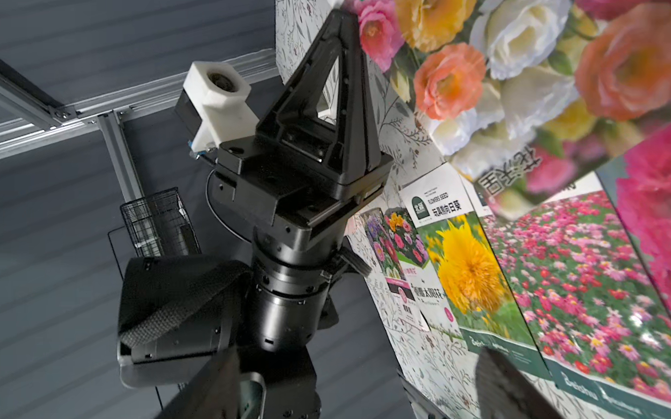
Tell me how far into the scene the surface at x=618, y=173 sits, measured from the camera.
14.2 centimeters

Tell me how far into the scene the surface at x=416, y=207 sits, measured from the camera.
35.1 centimeters

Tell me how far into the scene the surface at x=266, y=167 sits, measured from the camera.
18.6 centimeters

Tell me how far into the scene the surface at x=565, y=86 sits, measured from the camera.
14.9 centimeters

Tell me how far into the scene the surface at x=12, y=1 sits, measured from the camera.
45.7 centimeters

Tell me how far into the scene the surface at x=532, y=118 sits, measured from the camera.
17.4 centimeters

